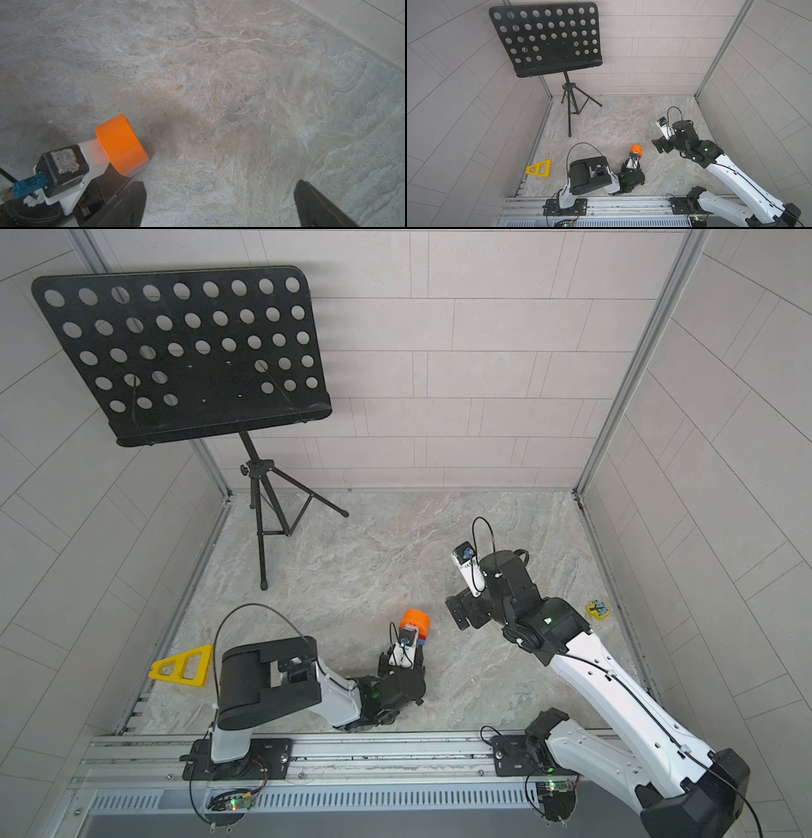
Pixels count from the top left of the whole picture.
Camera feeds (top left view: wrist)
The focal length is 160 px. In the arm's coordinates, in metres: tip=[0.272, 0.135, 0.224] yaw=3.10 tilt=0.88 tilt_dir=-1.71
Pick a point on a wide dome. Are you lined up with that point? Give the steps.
Wide dome: pixel (122, 143)
Spot straight below the gripper: (205, 177)
Gap right in the image ≈ -0.107 m
Gap up in the image ≈ 0.037 m
Image right, in the arm's axes = (cos(yaw), sin(yaw)) = (cos(3.10), sin(3.10)) = (-0.999, 0.042)
Image up, in the arm's axes = (-sin(yaw), cos(yaw)) = (-0.042, -0.999)
Move = gap right × image right + gap up × image up = -0.107 × (-0.999, 0.042) + 0.037 × (-0.042, -0.999) = (0.105, -0.041) m
New position = tip + move = (0.272, 0.135) + (0.105, -0.041) = (0.377, 0.094) m
Length of the move = √(0.105² + (-0.041)²) = 0.113 m
Lined up (within 0.02 m)? 0.113 ≥ 0.02, so no
